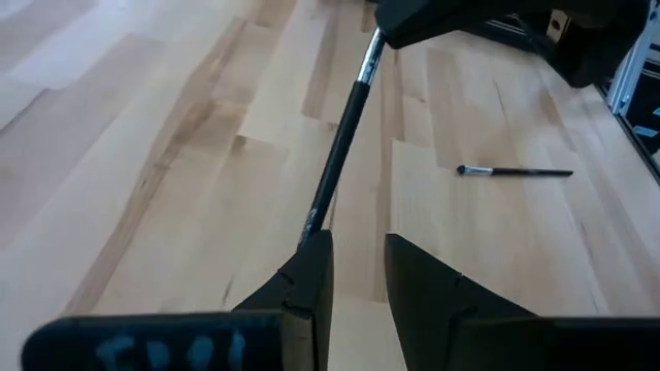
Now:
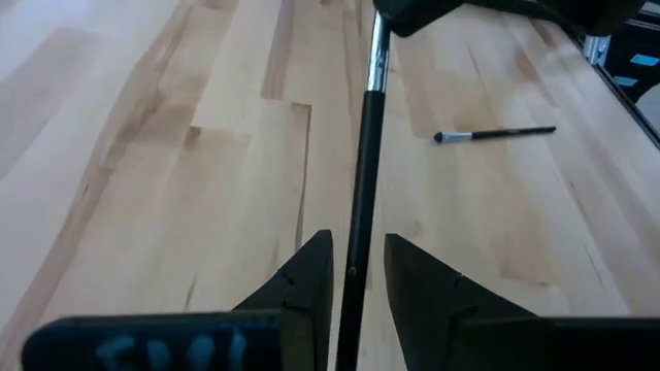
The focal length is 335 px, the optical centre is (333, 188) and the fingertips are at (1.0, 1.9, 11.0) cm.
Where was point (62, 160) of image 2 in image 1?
[124, 155]
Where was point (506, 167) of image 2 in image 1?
[522, 205]
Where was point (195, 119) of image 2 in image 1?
[242, 128]
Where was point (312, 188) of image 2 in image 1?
[341, 205]
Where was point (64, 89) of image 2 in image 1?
[129, 90]
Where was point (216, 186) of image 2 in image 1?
[256, 193]
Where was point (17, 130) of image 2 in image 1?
[87, 125]
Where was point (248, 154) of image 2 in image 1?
[286, 166]
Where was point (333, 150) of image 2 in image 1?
[363, 172]
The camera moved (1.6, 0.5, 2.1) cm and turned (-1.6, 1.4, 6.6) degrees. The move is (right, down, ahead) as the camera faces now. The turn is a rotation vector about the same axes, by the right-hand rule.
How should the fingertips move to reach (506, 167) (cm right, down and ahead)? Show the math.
Same point in image 1: (522, 205)
Lens distortion: small
Corrected for the turn = (522, 205) rotated by (1.6, -1.4, -6.6) degrees = (511, 174)
Parallax in y = 174 - 167 = 7 px, too small to triangulate
Depth by eye ≈ 28.0 cm
Right of the camera ≈ 14.7 cm
Down from the camera ≈ -1.8 cm
From the fingertips = (right, down, depth) - fingertips = (14.7, -1.8, 28.0) - (1.0, 1.9, 11.0) = (13.7, -3.7, 17.0) cm
Would the fingertips close on that exact spot? no
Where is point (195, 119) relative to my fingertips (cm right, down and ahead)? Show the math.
Same point in image 1: (242, 128)
Lens distortion: small
Corrected for the turn = (242, 128) rotated by (1.6, -1.4, -6.6) degrees = (226, 129)
Parallax in x = 226 - 195 = 31 px
Pixels from centre = 226 - 333 = -107 px
Depth = (focal length * move right - pixels from centre * move ahead) / parallax = (335 * 1.6 - (-107) * 2.1) / 31 = (536 - (-224.7)) / 31 = 760.7 / 31 = 24.5 cm
Right of the camera = (x - centre x) * depth / focal length = (195 - 333) * 24.5 / 335 = -10.1 cm
Down from the camera = (y - centre y) * depth / focal length = (119 - 188) * 24.5 / 335 = -5.0 cm
From the fingertips = (right, down, depth) - fingertips = (-10.1, -5.0, 24.5) - (1.0, 1.9, 11.0) = (-11.1, -6.9, 13.5) cm
Would the fingertips close on that exact spot? no
